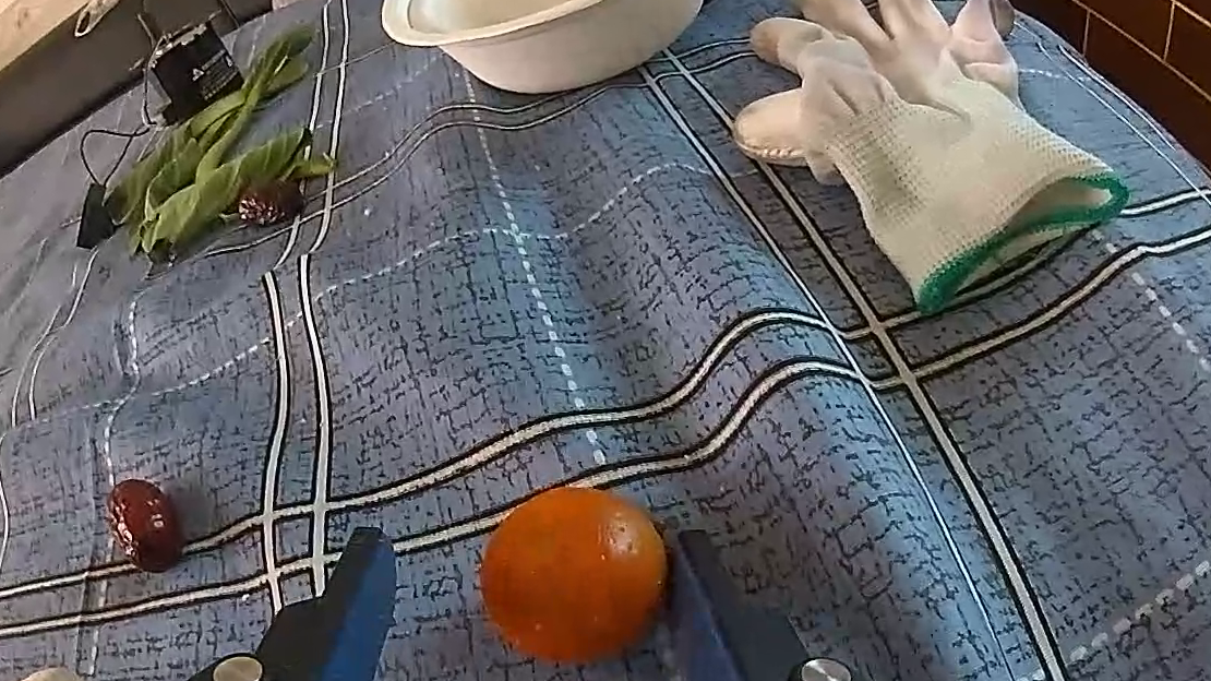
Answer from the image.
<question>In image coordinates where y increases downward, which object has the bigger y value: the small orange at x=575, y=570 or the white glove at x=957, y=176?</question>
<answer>the small orange</answer>
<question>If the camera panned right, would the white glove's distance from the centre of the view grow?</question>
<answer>no</answer>
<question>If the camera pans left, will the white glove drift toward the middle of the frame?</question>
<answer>no</answer>
